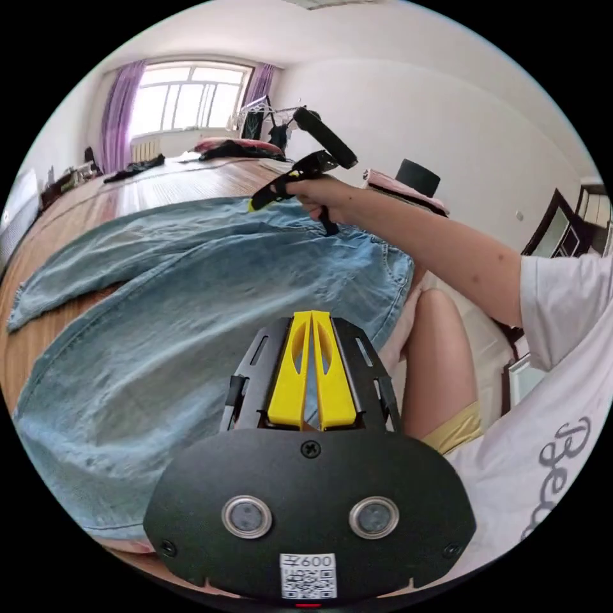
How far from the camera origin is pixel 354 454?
4.5cm

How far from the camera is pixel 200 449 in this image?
1.69 inches

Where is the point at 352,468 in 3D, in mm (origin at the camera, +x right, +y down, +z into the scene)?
(13, 46, 42)

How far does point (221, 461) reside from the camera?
41 mm

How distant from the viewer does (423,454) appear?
4.2 cm

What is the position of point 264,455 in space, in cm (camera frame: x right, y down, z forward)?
(-1.4, 4.3, 4.5)

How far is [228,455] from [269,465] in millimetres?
13

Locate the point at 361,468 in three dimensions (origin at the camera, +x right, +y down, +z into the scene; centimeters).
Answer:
(1.6, 4.6, 4.1)

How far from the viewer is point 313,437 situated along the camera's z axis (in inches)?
1.98

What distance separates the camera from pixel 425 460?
4.0 centimetres

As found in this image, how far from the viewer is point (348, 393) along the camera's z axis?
2.85 inches

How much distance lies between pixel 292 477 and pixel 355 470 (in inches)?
0.73

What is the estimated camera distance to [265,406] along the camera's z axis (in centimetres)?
6.6

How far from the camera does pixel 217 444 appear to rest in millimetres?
45

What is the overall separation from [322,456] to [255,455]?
20 millimetres

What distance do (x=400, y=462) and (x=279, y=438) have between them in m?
0.039

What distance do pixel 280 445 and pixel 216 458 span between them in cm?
2.1
